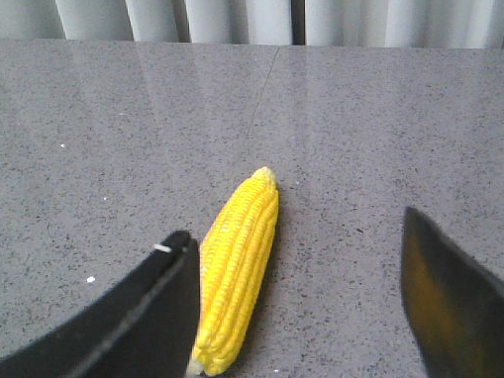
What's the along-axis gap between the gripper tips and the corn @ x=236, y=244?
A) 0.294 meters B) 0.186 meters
B
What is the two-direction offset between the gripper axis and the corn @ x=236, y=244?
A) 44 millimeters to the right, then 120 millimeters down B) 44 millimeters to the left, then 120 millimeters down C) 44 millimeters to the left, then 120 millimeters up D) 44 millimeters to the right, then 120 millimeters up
B
